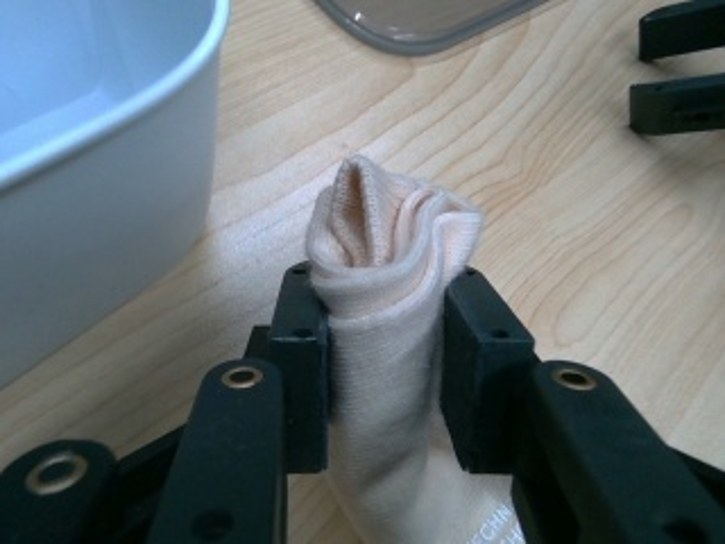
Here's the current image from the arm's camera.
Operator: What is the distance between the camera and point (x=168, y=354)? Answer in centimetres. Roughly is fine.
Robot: 14 centimetres
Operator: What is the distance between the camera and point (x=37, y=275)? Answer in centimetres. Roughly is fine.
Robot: 9 centimetres
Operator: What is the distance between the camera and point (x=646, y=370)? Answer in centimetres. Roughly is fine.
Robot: 18 centimetres
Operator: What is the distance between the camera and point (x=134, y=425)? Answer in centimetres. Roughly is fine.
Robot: 13 centimetres
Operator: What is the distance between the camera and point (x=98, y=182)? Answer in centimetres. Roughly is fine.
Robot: 8 centimetres
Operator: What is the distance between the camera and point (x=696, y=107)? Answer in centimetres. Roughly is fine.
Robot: 21 centimetres
